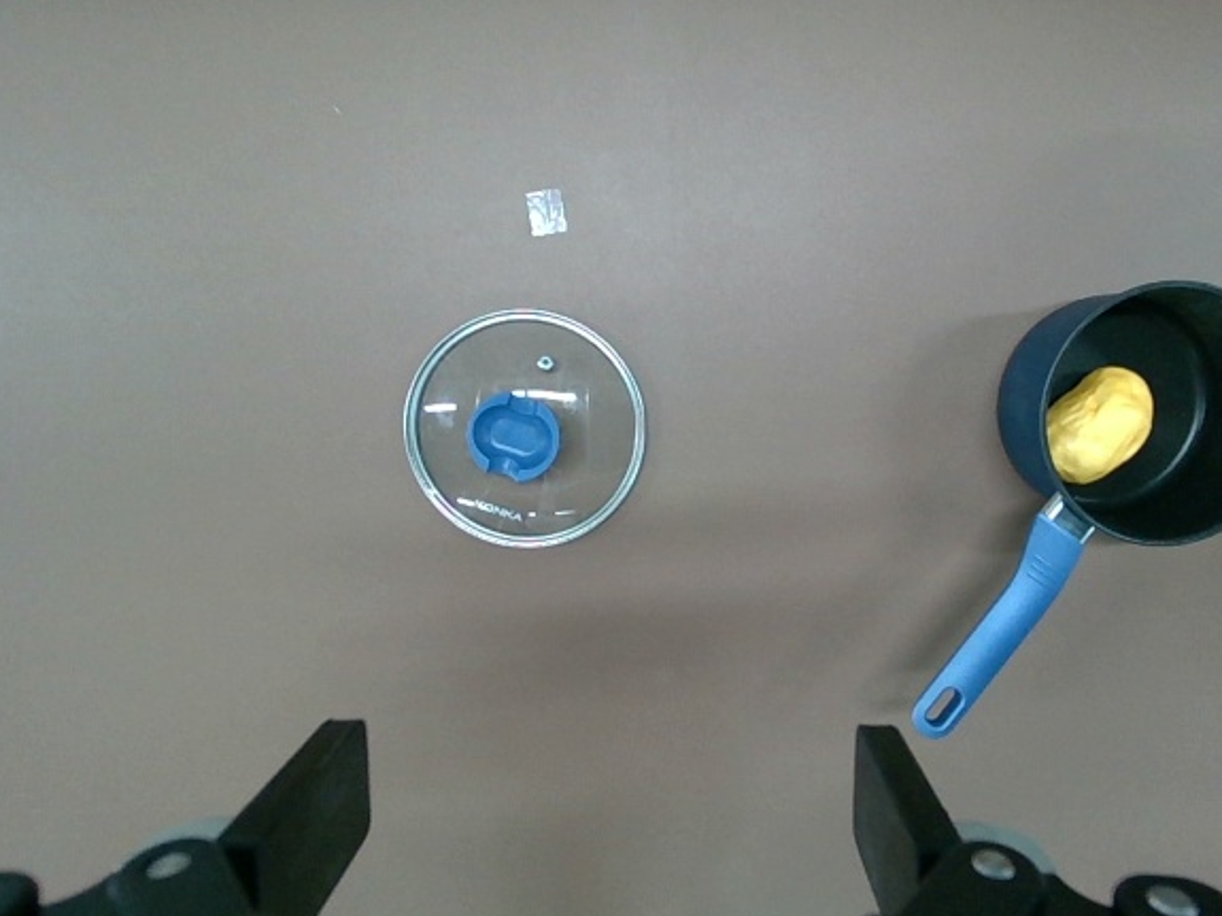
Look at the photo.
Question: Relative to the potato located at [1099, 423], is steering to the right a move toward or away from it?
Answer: toward

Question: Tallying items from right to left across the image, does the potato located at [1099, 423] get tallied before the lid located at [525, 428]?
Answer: yes

